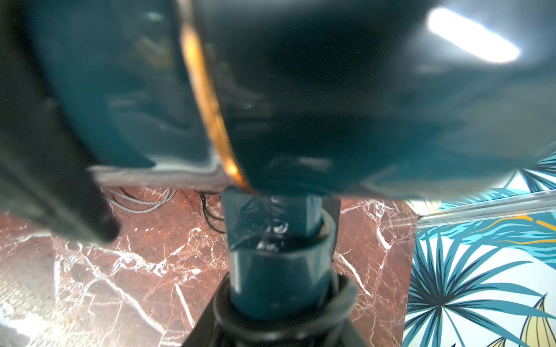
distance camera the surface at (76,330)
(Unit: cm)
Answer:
25.1 cm
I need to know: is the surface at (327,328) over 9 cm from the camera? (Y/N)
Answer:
N
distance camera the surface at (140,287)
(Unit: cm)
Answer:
29.3 cm
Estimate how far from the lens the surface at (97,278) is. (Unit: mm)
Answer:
275 mm
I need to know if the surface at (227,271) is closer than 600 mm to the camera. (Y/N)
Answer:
Y
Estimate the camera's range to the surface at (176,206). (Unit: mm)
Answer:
349 mm
